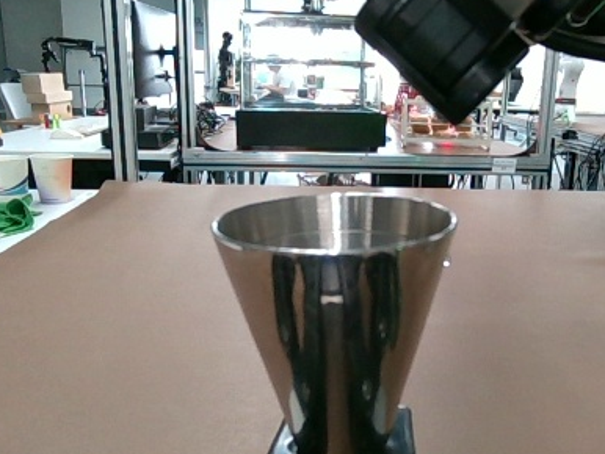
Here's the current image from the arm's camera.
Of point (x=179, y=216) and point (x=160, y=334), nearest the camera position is point (x=160, y=334).
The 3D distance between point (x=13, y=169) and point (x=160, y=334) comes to 76.7 centimetres.
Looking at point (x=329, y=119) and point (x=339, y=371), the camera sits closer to point (x=339, y=371).
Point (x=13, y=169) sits 121.9 centimetres from the camera.
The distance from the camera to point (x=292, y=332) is 11.2 centimetres.
